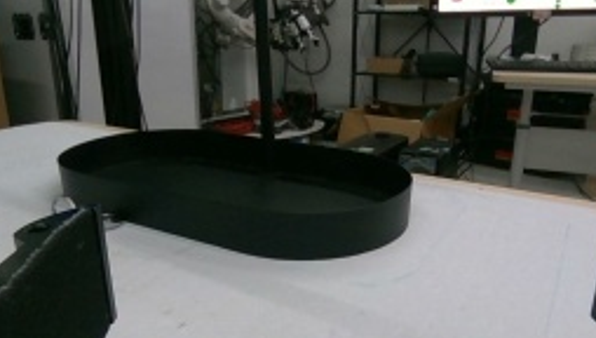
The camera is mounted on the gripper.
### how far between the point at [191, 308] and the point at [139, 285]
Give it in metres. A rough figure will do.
My estimate is 0.04 metres.

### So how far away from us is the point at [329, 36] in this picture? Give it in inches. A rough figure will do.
I'd say 137 inches.

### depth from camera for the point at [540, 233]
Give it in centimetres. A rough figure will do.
Its depth is about 34 centimetres.

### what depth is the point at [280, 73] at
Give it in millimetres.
3670 millimetres or so.

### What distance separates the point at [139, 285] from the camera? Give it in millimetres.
272 millimetres, roughly.

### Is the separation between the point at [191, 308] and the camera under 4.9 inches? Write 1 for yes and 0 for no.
0

